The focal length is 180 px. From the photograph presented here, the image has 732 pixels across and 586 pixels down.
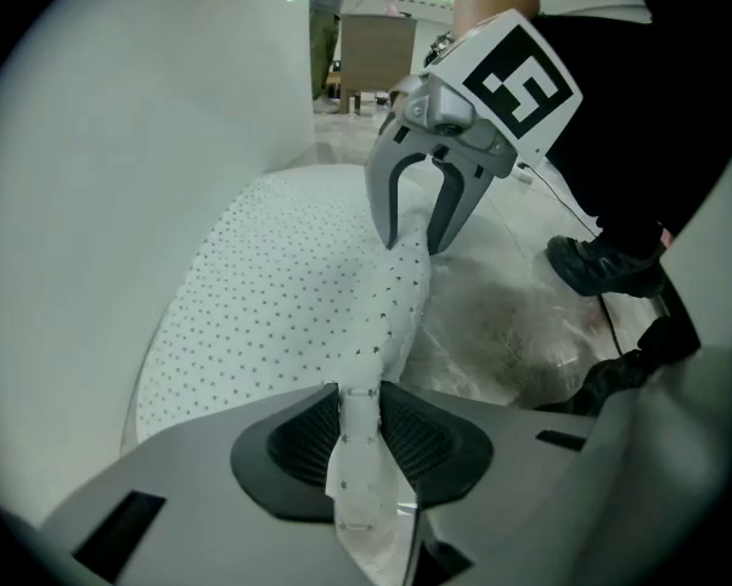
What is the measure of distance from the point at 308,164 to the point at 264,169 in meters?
0.123

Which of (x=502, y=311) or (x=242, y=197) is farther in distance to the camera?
(x=242, y=197)

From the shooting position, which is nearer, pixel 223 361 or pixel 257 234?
pixel 223 361

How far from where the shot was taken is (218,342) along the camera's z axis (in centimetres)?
15.5

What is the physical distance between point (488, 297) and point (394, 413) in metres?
0.202

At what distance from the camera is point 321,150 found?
0.491 metres

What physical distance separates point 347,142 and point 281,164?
30.9 cm

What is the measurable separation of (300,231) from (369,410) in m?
0.235

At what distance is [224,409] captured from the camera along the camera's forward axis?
0.123 meters

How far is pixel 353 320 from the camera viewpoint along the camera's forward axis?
17.9cm

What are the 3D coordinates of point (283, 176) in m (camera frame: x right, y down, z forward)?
(-0.180, -0.257, 0.345)

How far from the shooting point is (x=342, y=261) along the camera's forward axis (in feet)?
0.718

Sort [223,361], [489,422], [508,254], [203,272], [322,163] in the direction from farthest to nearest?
[322,163], [508,254], [203,272], [223,361], [489,422]

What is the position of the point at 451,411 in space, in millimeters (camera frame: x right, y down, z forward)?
(35, 48, 64)

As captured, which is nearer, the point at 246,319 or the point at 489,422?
the point at 489,422

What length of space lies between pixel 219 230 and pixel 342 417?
319 mm

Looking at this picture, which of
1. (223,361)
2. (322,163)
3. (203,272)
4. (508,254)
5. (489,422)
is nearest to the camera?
(489,422)

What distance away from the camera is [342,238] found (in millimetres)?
241

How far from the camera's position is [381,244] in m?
0.238

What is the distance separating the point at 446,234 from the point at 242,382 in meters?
0.238

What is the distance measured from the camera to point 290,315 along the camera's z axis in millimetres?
177

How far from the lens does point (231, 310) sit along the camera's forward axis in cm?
17.4

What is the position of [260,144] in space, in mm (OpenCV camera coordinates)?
(-225, -323, 298)
